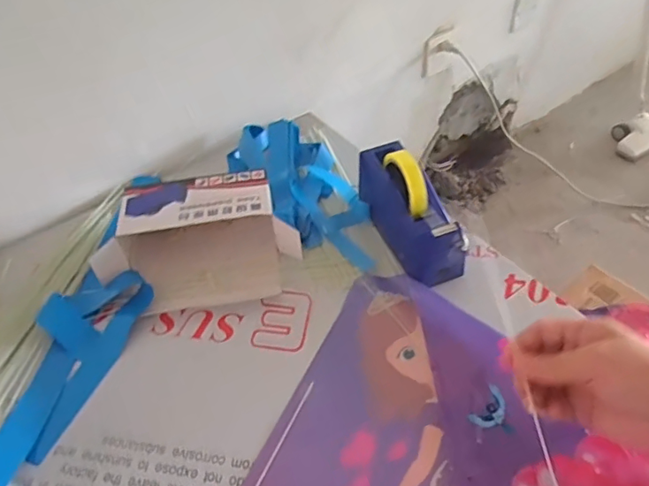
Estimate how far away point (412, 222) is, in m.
0.69
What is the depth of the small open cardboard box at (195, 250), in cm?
74.3
